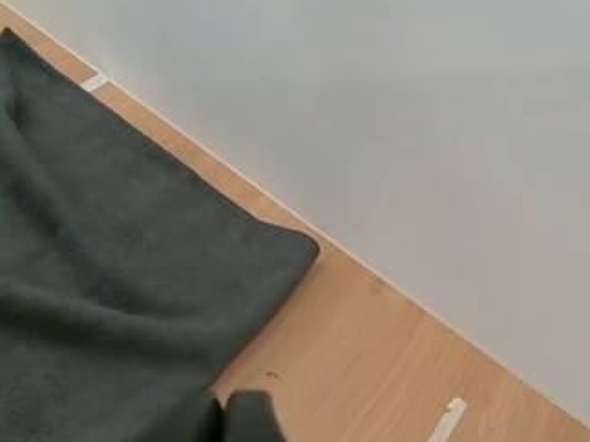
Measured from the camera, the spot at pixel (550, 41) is 0.433 metres away.
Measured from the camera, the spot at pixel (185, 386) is 0.498 metres away.
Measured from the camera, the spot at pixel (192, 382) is 0.501 metres away.
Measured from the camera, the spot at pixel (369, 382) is 0.550 metres away.
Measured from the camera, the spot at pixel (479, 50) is 0.464 metres away.
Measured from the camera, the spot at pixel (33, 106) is 0.642 metres away.
